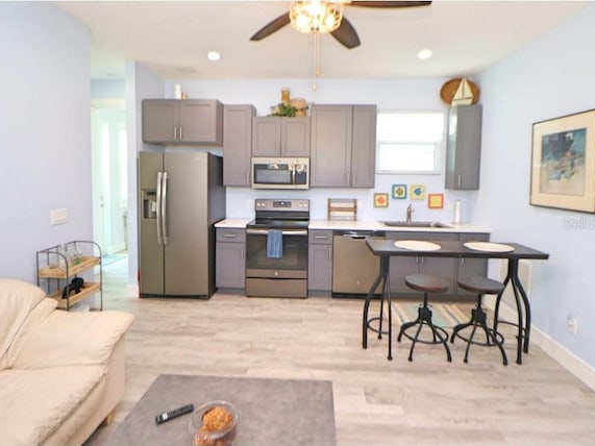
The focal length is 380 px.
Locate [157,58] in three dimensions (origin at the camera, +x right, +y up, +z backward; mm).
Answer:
(-1531, 1800, -4121)

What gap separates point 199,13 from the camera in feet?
9.87

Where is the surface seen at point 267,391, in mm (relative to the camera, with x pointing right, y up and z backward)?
(-144, -804, -1805)

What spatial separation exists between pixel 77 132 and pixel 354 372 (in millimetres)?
2990

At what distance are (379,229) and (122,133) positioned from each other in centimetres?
507

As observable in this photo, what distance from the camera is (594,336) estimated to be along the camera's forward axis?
268 centimetres

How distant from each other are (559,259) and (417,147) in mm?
2309

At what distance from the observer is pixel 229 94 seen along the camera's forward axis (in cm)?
497

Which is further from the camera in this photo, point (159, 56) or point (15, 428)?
point (159, 56)

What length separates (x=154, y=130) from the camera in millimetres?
4482

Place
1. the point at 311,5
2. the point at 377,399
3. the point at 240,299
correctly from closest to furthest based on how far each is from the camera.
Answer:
the point at 311,5 → the point at 377,399 → the point at 240,299

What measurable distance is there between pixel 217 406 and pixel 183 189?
3103mm

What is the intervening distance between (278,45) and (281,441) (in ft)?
11.2

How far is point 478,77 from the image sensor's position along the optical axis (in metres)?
4.57

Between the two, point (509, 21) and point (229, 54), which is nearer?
point (509, 21)

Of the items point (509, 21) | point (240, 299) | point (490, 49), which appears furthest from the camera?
point (240, 299)

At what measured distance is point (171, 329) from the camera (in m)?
3.54

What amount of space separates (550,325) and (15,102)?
14.4 ft

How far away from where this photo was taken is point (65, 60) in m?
3.01

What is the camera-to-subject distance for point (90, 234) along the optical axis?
3433 millimetres

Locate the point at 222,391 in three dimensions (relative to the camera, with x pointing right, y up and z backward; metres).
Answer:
(-0.36, -0.80, -1.80)

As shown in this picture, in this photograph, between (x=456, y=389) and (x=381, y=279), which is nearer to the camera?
(x=456, y=389)

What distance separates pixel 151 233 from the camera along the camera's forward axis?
14.1 feet
